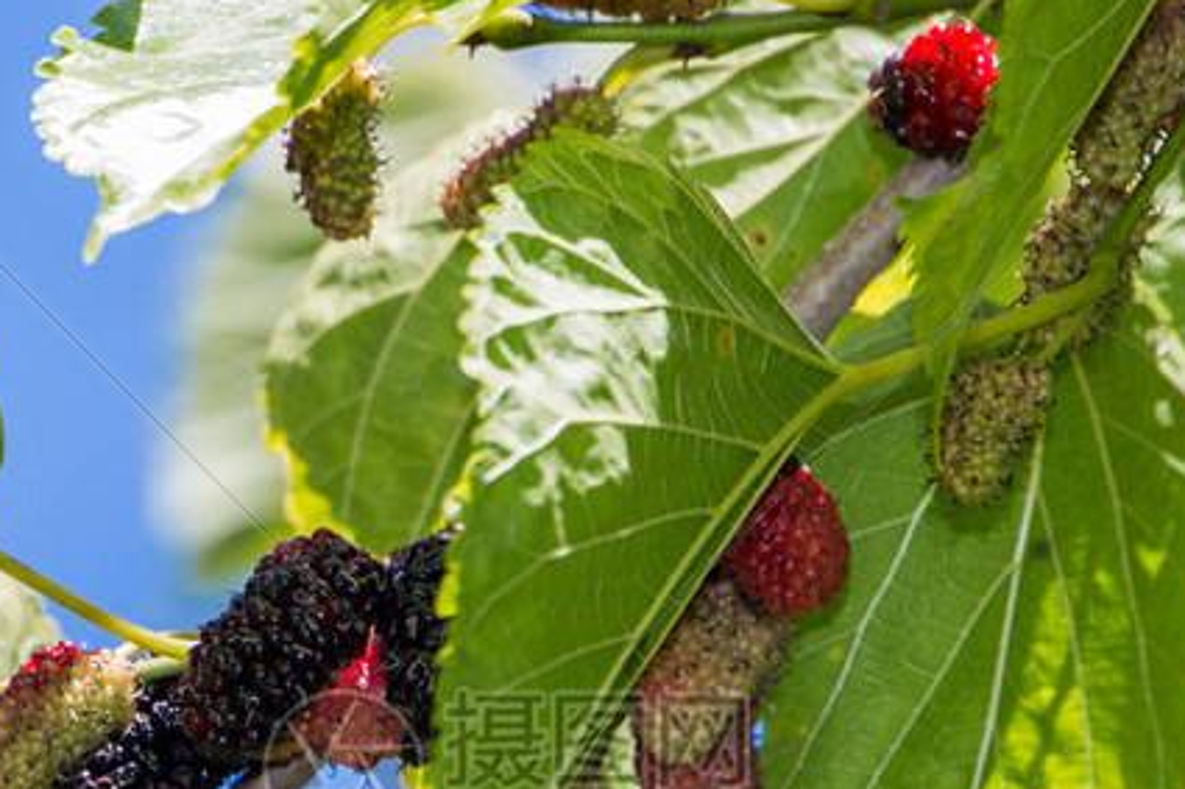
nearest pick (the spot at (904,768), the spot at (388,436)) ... the spot at (904,768)
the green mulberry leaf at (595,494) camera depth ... 0.341 meters
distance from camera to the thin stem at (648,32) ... 0.381 meters
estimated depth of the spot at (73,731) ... 0.387 meters
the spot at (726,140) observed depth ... 0.439 meters
